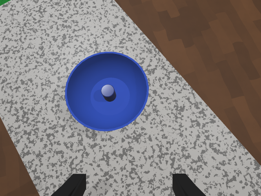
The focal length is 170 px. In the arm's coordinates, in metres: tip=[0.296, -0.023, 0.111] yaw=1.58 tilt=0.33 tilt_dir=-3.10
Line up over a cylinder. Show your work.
Cylinder: at (108, 92)
Going straight down, the gripper lands at: (132, 166)
Offset right in the picture ≈ -0.036 m
Offset up in the picture ≈ 0.112 m
Picture right, in the arm's axes = (cos(yaw), sin(yaw)) = (cos(1.58), sin(1.58)) = (-0.009, 1.000)
Picture up, in the arm's axes = (-sin(yaw), cos(yaw)) = (-1.000, -0.009)
Move = offset right × picture right + offset up × picture up = -0.036 × (-0.009, 1.000) + 0.112 × (-1.000, -0.009) = (-0.112, -0.037) m
Target = tip + move = (0.296, -0.023) + (-0.112, -0.037) = (0.184, -0.060) m
Length of the move = √((-0.112)² + (-0.037)²) = 0.118 m
Already lined up (within 0.02 m)? 0.118 ≥ 0.02, so no
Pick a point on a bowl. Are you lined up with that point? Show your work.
Bowl: at (91, 96)
Going straight down, the gripper lands at: (132, 166)
Offset right in the picture ≈ -0.071 m
Offset up in the picture ≈ 0.115 m
Picture right, in the arm's axes = (cos(yaw), sin(yaw)) = (cos(1.58), sin(1.58)) = (-0.009, 1.000)
Picture up, in the arm's axes = (-sin(yaw), cos(yaw)) = (-1.000, -0.009)
Move = offset right × picture right + offset up × picture up = -0.071 × (-0.009, 1.000) + 0.115 × (-1.000, -0.009) = (-0.114, -0.072) m
Target = tip + move = (0.296, -0.023) + (-0.114, -0.072) = (0.182, -0.095) m
Length of the move = √((-0.114)² + (-0.072)²) = 0.135 m
Lined up (within 0.02 m)? 0.135 ≥ 0.02, so no
